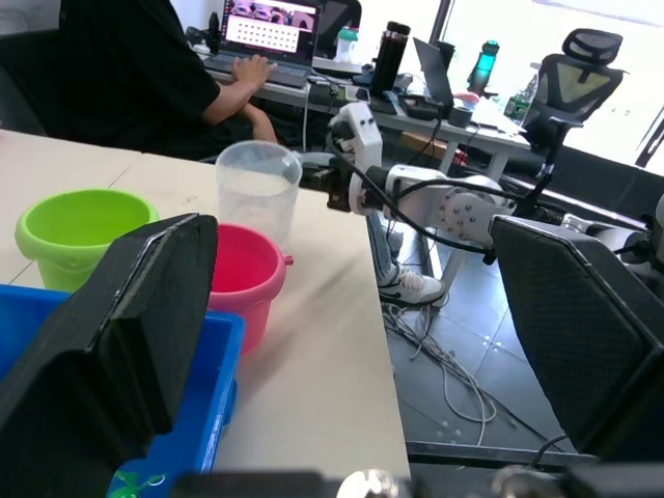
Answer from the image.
Question: How much further away from here is the spot at pixel 382,340 than the spot at pixel 601,245?
a) 36 centimetres
b) 61 centimetres
c) 103 centimetres
Answer: a

Question: Estimate how far from the lens the spot at pixel 255,126 is.
a) 208 centimetres
b) 111 centimetres
Answer: b

Question: I wonder if the spot at pixel 369,366 is further away from the camera than the spot at pixel 589,383.
a) No
b) Yes
Answer: b

Question: ok so the spot at pixel 210,278 and the spot at pixel 410,116, which one is further away from the camera in this shot
a) the spot at pixel 210,278
b) the spot at pixel 410,116
Answer: b

Question: what's the real distance the spot at pixel 369,366 to the spot at pixel 601,245
a) 53 centimetres
b) 23 centimetres
c) 35 centimetres
Answer: c

